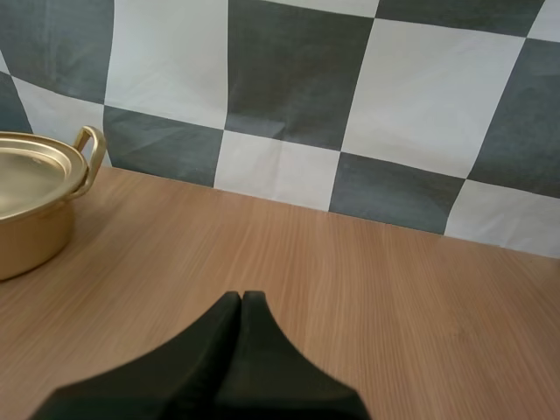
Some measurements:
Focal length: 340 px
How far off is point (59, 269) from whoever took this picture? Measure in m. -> It's roughly 0.294 m from the lens.
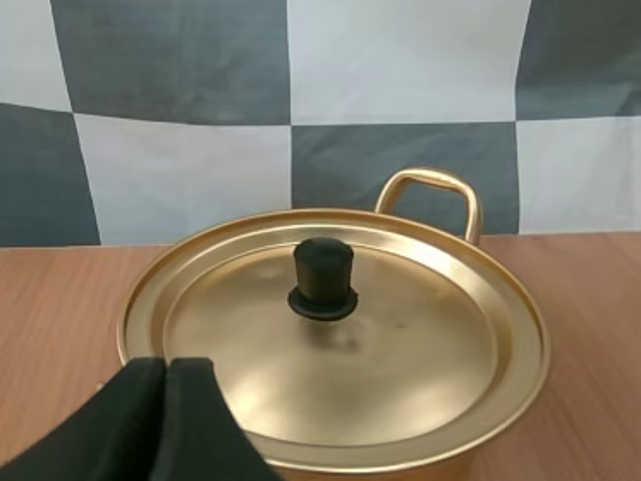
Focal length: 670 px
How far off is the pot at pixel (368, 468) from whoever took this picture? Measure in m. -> It's roughly 0.207 m from the lens.
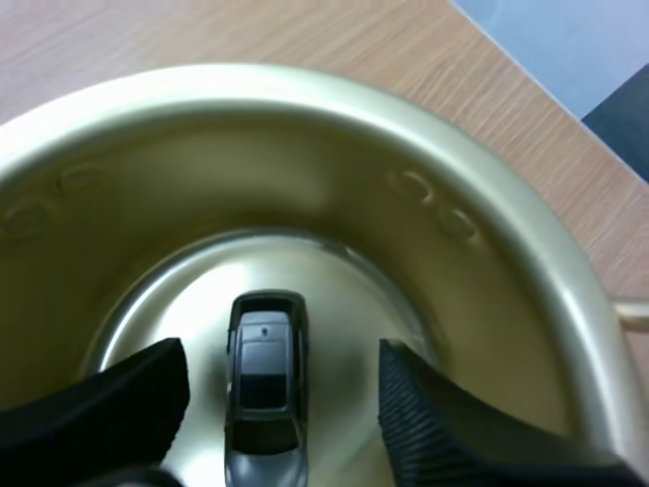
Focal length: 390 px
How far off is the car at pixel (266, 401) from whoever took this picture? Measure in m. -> It's roughly 0.114 m from the lens.
